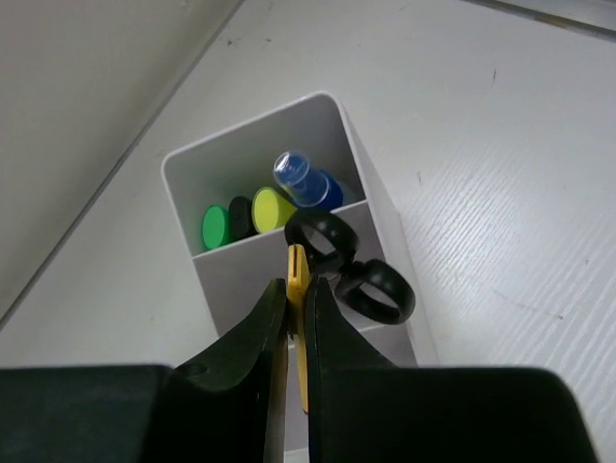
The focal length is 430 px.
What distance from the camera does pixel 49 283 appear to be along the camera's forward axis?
0.42 meters

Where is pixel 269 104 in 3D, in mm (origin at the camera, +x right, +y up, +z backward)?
(-34, 113, -381)

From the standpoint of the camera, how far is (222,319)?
0.711 ft

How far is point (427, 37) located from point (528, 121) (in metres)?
0.11

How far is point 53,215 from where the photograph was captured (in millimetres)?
437

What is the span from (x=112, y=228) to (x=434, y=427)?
0.43 meters

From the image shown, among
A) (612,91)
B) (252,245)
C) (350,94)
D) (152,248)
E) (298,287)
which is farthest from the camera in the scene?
(152,248)

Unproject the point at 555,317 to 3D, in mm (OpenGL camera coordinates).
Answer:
(143, -50, -243)

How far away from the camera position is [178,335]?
342 millimetres

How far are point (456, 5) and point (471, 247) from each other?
201mm

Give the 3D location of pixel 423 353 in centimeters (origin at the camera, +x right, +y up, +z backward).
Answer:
(5.6, -5.9, -20.4)

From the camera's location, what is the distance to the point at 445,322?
10.46 inches

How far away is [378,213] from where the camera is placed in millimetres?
192

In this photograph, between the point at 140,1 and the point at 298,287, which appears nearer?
the point at 298,287

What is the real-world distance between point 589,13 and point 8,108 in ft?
1.51

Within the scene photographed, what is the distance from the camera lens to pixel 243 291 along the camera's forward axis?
0.735ft

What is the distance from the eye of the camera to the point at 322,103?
19.0 cm

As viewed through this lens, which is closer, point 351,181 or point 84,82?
point 351,181

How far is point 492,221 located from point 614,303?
81 mm

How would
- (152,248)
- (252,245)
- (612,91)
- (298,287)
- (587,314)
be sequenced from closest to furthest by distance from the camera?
1. (298,287)
2. (252,245)
3. (587,314)
4. (612,91)
5. (152,248)

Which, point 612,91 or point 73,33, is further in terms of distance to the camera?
point 73,33

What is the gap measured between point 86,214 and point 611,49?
1.523 feet

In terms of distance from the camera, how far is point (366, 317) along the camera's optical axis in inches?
7.75
